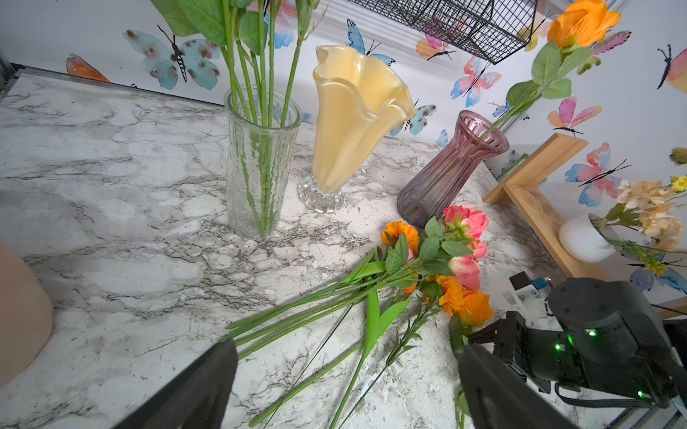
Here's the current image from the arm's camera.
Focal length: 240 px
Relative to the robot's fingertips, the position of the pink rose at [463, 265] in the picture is higher.
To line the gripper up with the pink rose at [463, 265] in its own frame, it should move 198 millimeters right and 162 millimeters down.
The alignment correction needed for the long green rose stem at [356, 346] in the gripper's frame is 14 millimeters right and 219 millimeters down.
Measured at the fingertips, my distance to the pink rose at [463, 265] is 370 millimeters.
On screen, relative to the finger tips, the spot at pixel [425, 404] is lower.
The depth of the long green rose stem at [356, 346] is 343 millimeters.
